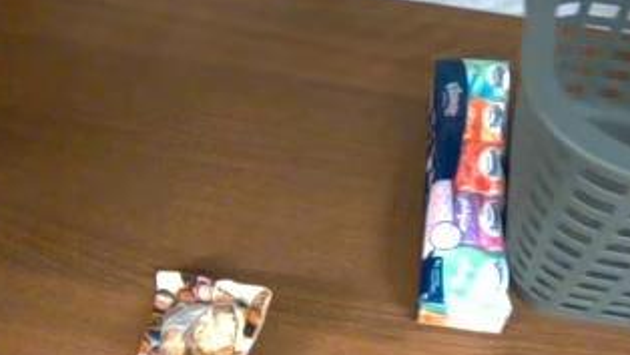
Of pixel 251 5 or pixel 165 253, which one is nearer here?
pixel 165 253

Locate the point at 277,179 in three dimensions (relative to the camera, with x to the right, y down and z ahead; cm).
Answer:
(-3.4, 0.3, 64.0)

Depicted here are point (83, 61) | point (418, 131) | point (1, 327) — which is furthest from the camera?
point (83, 61)

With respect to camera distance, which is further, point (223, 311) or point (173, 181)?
point (173, 181)

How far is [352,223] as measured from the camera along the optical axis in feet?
1.995

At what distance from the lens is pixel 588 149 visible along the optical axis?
0.303 metres

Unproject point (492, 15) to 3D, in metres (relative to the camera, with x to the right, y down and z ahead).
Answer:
(0.209, -0.190, 0.760)

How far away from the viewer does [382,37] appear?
74.4cm

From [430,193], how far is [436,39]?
250mm

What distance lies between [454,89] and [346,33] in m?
0.183

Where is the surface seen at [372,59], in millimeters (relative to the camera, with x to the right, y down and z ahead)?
(65, -130, 725)

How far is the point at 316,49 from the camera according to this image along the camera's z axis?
737 mm

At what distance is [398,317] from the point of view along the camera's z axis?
1.813 ft

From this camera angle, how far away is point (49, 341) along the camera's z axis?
555 mm

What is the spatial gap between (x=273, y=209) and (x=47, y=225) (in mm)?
210

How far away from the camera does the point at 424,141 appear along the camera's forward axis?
2.161ft

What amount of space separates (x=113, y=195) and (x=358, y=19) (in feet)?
1.111

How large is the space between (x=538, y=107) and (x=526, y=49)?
3.9 cm

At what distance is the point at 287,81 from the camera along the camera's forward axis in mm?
711

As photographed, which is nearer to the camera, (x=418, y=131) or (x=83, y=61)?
(x=418, y=131)

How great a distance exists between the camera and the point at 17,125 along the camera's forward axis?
0.690 m

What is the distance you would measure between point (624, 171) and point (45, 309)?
18.94 inches

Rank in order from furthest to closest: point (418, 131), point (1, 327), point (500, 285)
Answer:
point (418, 131), point (1, 327), point (500, 285)
